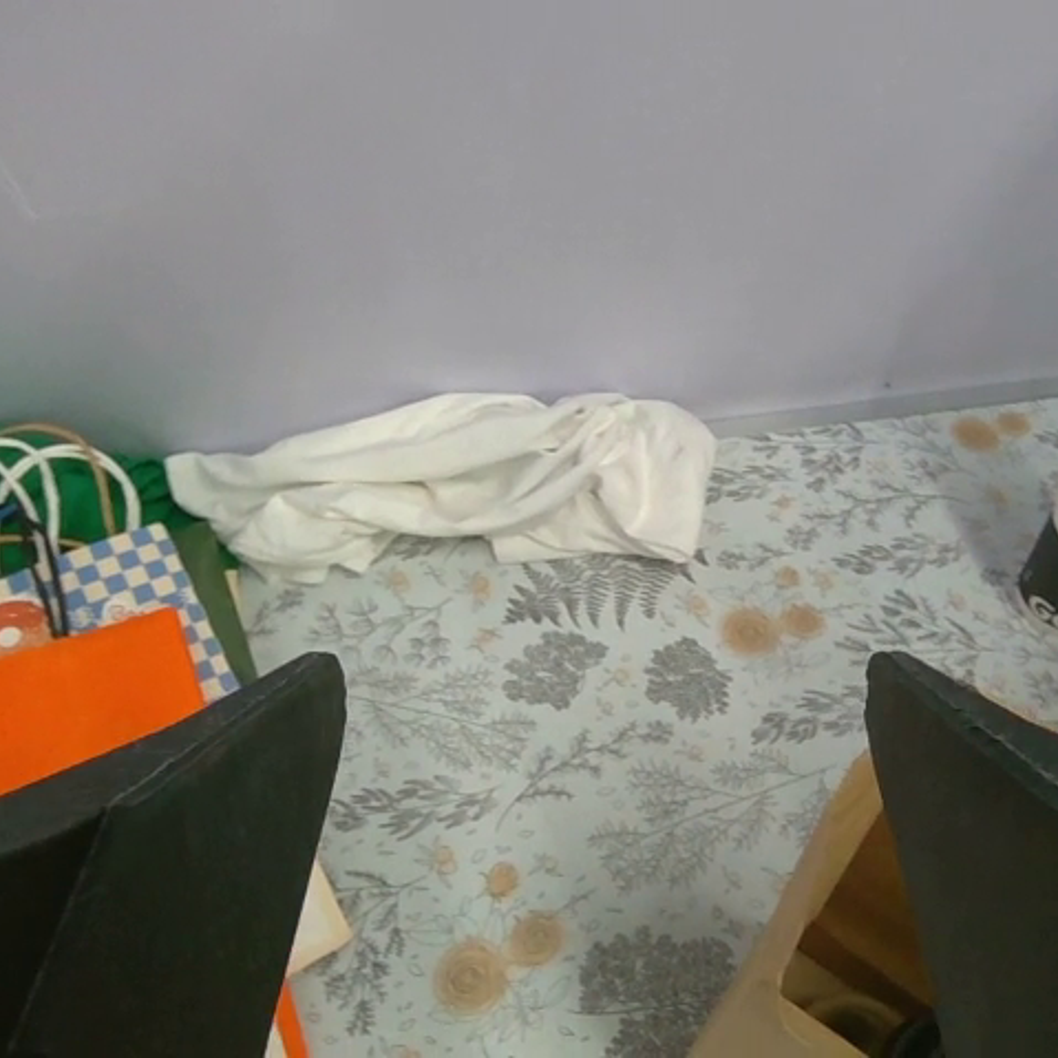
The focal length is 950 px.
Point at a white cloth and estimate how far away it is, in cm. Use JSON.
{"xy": [456, 480], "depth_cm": 68.6}
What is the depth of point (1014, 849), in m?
0.094
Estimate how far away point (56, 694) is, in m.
0.523
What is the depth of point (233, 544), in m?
0.644
